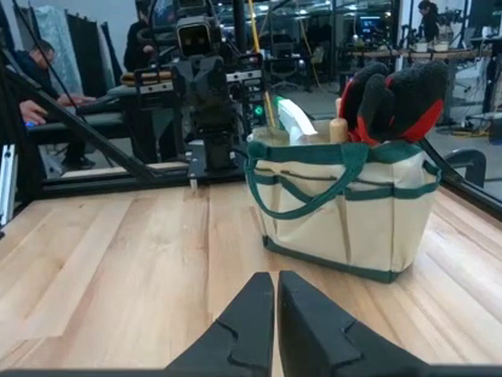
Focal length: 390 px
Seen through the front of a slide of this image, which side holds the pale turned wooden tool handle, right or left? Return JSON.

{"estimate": "right"}

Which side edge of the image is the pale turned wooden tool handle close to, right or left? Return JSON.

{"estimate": "right"}

